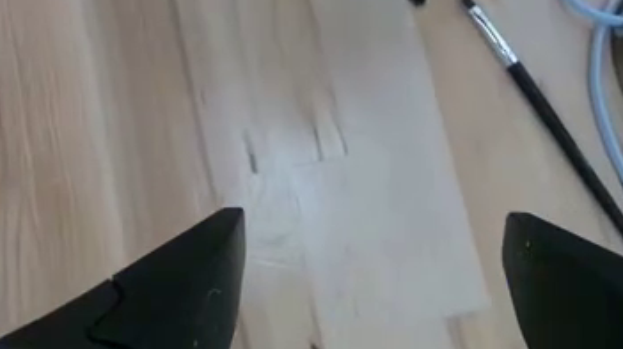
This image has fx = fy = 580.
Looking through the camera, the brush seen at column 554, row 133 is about 248 millimetres away.
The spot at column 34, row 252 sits 197 millimetres from the camera.
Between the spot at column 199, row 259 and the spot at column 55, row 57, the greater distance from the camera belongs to the spot at column 55, row 57.
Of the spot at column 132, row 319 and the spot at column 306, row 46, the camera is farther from the spot at column 306, row 46.
